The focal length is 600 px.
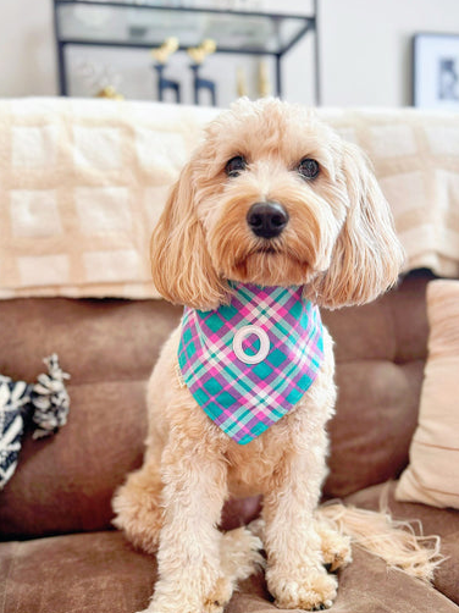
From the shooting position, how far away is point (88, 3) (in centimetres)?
296

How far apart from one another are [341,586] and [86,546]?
0.62 metres

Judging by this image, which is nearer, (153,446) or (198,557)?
(198,557)

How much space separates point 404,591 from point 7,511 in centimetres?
101

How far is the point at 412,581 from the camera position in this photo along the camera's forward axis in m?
1.18

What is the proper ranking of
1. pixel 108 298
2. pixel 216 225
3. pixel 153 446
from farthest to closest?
pixel 108 298
pixel 153 446
pixel 216 225

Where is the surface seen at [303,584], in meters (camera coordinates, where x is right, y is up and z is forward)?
(0.15, -0.57, 1.18)

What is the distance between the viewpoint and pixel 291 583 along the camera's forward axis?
1.19 meters

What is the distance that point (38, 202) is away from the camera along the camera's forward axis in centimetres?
168

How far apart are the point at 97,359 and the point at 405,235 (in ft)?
3.14

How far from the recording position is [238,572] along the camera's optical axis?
129 cm

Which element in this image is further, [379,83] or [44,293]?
[379,83]

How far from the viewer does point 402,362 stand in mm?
1819

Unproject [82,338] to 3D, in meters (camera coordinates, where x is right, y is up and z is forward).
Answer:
(-0.40, -0.09, 1.68)

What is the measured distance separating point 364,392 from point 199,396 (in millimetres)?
718

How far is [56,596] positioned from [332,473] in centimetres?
82

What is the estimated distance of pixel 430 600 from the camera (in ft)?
3.60

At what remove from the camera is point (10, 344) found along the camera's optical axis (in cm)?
165

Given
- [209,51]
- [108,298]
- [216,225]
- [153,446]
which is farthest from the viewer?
[209,51]

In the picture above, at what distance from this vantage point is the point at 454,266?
181 cm

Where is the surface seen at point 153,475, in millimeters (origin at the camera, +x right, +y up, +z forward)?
(-183, -406, 1426)

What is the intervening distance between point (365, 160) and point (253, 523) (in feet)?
3.05

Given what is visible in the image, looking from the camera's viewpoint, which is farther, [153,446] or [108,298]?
[108,298]
